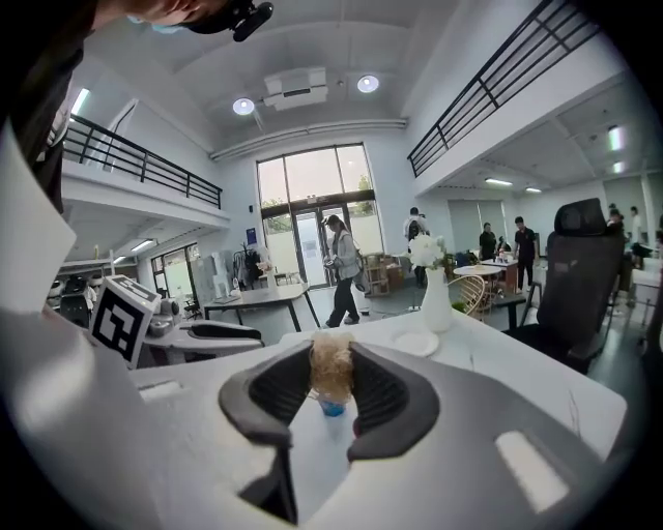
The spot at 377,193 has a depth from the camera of 4.13 m.
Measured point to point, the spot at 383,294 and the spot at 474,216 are 4.56 m apart.
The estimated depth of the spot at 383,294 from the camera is 3.18 m.
